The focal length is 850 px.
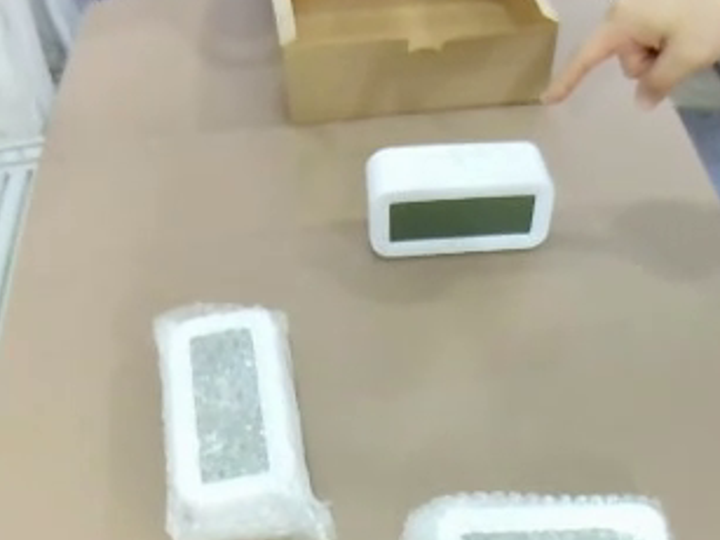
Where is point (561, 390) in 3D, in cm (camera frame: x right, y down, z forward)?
(13.8, 8.2, 57.2)

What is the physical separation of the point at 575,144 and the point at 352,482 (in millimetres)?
382

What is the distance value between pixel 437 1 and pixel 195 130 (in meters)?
0.307

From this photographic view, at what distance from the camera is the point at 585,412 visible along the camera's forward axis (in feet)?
1.836

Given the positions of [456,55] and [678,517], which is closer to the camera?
[678,517]

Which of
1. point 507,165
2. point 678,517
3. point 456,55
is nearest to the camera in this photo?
point 678,517

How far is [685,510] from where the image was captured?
0.505m

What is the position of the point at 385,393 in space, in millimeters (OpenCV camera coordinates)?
(17, 83, 576)

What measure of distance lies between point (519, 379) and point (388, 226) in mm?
147

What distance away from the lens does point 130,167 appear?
0.746 meters

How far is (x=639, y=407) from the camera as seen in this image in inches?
22.03

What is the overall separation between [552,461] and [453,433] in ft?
0.221

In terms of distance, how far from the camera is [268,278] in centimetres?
65.0

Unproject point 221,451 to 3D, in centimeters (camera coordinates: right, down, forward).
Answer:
(-8.2, 10.4, 48.7)

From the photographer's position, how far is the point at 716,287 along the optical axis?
0.630m

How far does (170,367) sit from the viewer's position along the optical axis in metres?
0.530

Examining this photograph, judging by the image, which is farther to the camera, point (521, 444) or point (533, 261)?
point (533, 261)

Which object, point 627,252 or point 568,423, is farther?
point 627,252

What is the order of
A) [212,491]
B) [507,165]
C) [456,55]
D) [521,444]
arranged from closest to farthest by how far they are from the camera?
1. [212,491]
2. [521,444]
3. [507,165]
4. [456,55]

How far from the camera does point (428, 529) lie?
43.7 cm

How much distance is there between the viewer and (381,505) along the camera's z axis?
1.706ft

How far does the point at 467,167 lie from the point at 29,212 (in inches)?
14.95

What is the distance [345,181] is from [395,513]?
305 mm
